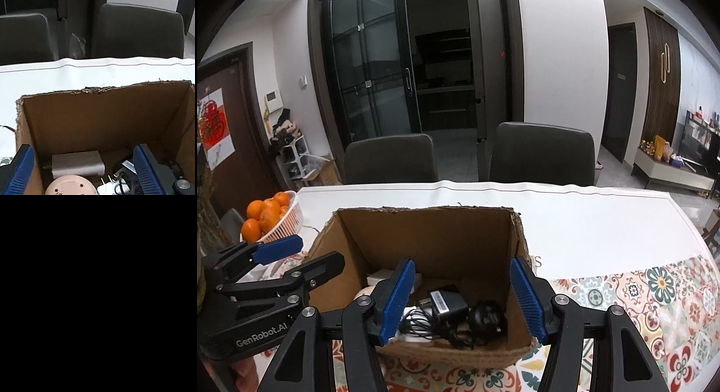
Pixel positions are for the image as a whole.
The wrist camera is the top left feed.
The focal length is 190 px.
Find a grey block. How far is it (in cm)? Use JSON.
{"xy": [78, 162], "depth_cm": 27.5}
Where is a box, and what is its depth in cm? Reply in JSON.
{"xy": [110, 117], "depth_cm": 25.1}
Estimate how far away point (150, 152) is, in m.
0.102
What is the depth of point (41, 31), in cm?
53.7
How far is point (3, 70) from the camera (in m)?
0.495
